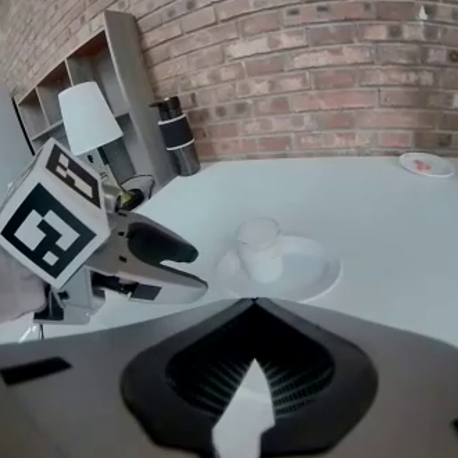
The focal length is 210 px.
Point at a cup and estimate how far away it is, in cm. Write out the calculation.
Location: (258, 247)
Endpoints: (237, 251), (281, 249)
Size in the image = √((281 - 237)² + (251 - 249)²) = 44 px
Real size ≈ 5.7 cm
Distance = focal length × real size / size in the image = 210 × 5.7 / 44 = 27.2 cm
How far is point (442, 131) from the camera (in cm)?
46.9
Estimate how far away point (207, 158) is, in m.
0.751
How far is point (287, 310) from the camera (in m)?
0.091
